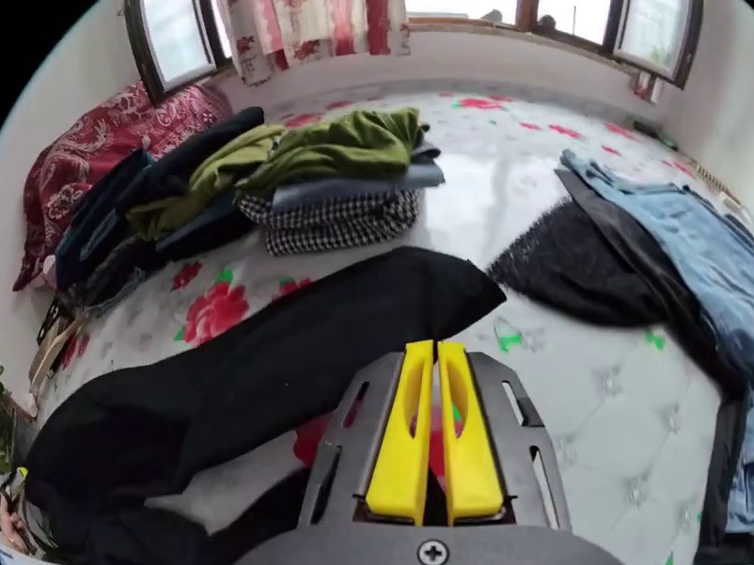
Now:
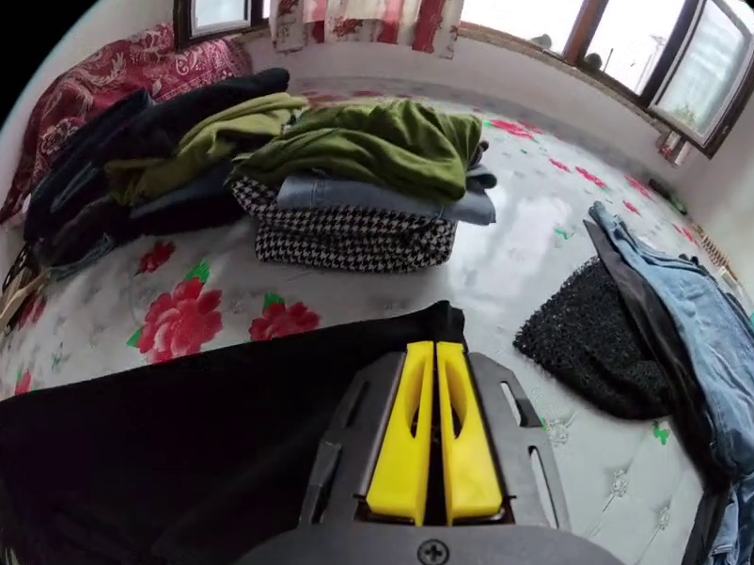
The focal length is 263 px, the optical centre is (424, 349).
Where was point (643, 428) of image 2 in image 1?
[633, 334]
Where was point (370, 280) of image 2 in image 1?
[360, 251]
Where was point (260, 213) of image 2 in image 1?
[264, 220]
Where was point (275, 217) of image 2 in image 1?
[276, 220]
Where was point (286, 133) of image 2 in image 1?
[271, 158]
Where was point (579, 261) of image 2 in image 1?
[549, 203]
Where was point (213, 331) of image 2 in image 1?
[243, 312]
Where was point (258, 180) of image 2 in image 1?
[257, 196]
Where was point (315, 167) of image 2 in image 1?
[296, 177]
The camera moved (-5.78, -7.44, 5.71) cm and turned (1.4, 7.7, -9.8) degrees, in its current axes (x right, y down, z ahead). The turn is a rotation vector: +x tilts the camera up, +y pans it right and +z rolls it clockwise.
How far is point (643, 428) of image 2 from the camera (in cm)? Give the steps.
In image 1: (633, 334)
Lens distortion: too large to triangulate
Depth by eye ≈ 28.7 cm
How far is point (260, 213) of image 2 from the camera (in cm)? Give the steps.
In image 1: (264, 220)
Lens distortion: too large to triangulate
Depth by eye ≈ 23.8 cm
